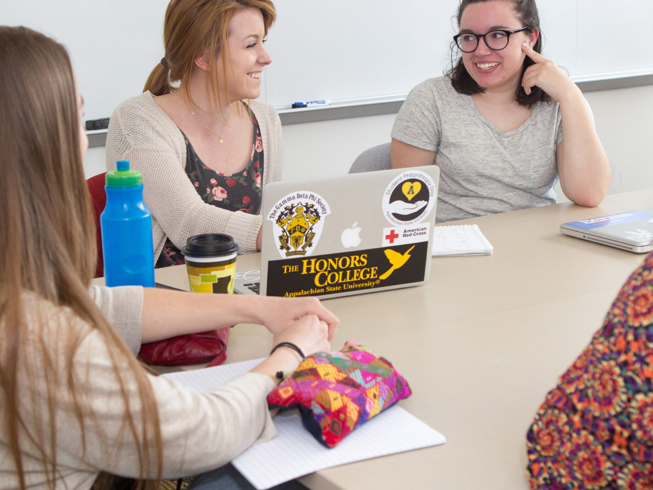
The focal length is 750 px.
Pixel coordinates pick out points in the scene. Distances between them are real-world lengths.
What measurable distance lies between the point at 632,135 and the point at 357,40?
1.73 metres

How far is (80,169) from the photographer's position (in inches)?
32.8

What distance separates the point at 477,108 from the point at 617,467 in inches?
59.1

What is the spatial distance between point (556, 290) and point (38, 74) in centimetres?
97

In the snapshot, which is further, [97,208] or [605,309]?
[97,208]

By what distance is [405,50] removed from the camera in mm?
3153

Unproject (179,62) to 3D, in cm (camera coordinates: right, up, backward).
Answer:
(-38, 46, -189)

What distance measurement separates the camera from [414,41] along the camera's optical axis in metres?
3.17

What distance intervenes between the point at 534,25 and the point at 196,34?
923 mm

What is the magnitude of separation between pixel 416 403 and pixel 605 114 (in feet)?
10.5

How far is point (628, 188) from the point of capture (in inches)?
159

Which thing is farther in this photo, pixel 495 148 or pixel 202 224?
pixel 495 148

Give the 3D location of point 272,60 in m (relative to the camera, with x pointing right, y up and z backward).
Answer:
(-0.21, 0.71, -2.89)

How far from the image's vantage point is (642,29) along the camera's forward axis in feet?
12.3

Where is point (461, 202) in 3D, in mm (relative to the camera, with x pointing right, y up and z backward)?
(369, 116, -2064)

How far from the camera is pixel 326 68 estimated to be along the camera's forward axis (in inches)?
117

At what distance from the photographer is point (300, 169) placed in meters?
3.04

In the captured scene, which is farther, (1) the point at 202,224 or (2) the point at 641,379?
(1) the point at 202,224

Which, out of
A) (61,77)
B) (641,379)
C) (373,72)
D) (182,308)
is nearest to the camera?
(641,379)

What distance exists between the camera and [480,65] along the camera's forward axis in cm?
204

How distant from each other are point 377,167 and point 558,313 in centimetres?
99

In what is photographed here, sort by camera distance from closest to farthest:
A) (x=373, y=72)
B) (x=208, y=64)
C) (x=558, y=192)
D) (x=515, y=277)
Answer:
(x=515, y=277) < (x=208, y=64) < (x=373, y=72) < (x=558, y=192)

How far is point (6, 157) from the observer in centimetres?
74
